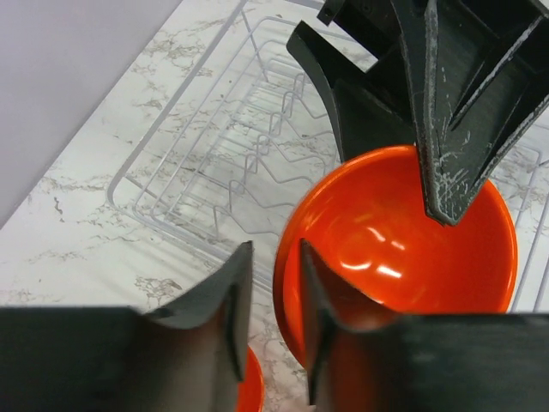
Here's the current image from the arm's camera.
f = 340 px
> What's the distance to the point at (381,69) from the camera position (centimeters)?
19.5cm
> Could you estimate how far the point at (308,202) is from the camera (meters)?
0.134m
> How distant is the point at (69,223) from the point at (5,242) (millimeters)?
92mm
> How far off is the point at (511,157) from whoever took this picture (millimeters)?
404mm
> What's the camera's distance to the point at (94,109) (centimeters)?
51.6cm
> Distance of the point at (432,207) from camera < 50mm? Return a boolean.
false
